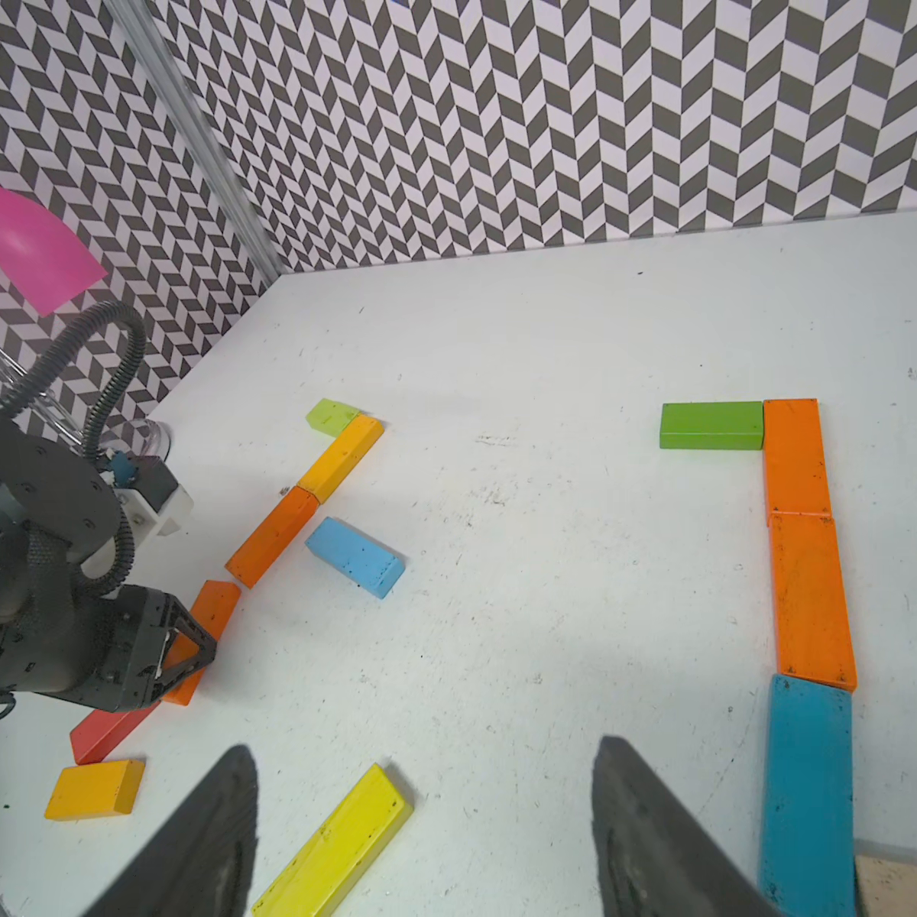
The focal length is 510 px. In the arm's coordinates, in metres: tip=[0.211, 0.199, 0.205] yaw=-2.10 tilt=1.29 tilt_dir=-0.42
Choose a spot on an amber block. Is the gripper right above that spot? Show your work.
Amber block: pixel (341, 457)
Where the gripper would land: below the picture
Offset right in the picture ≈ -0.118 m
Offset up in the picture ≈ 0.307 m
Picture right, in the arm's axes = (cos(yaw), sin(yaw)) = (cos(-2.10), sin(-2.10)) = (-0.505, -0.863)
Picture up, in the arm's axes = (-sin(yaw), cos(yaw)) = (0.863, -0.505)
Move = offset right × picture right + offset up × picture up = -0.118 × (-0.505, -0.863) + 0.307 × (0.863, -0.505) = (0.325, -0.053) m
New position = tip + move = (0.211, 0.199) + (0.325, -0.053) = (0.536, 0.146) m
Distance to move = √(0.325² + (-0.053)²) = 0.329 m
Lined up (within 0.02 m)? 0.329 ≥ 0.02, so no
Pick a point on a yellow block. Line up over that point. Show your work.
Yellow block: pixel (341, 841)
Where the gripper would land: below the picture
Offset right in the picture ≈ -0.100 m
Offset up in the picture ≈ 0.034 m
Picture right, in the arm's axes = (cos(yaw), sin(yaw)) = (cos(-2.10), sin(-2.10)) = (-0.505, -0.863)
Picture up, in the arm's axes = (-sin(yaw), cos(yaw)) = (0.863, -0.505)
Move = offset right × picture right + offset up × picture up = -0.100 × (-0.505, -0.863) + 0.034 × (0.863, -0.505) = (0.080, 0.069) m
New position = tip + move = (0.211, 0.199) + (0.080, 0.069) = (0.291, 0.268) m
Distance to move = √(0.080² + 0.069²) = 0.106 m
Lined up already (within 0.02 m)? 0.106 ≥ 0.02, so no
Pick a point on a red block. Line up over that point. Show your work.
Red block: pixel (109, 730)
Where the gripper would land: below the picture
Offset right in the picture ≈ -0.283 m
Offset up in the picture ≈ 0.107 m
Picture right, in the arm's axes = (cos(yaw), sin(yaw)) = (cos(-2.10), sin(-2.10)) = (-0.505, -0.863)
Picture up, in the arm's axes = (-sin(yaw), cos(yaw)) = (0.863, -0.505)
Move = offset right × picture right + offset up × picture up = -0.283 × (-0.505, -0.863) + 0.107 × (0.863, -0.505) = (0.235, 0.190) m
New position = tip + move = (0.211, 0.199) + (0.235, 0.190) = (0.446, 0.389) m
Distance to move = √(0.235² + 0.190²) = 0.302 m
Lined up already (within 0.02 m)? 0.302 ≥ 0.02, so no
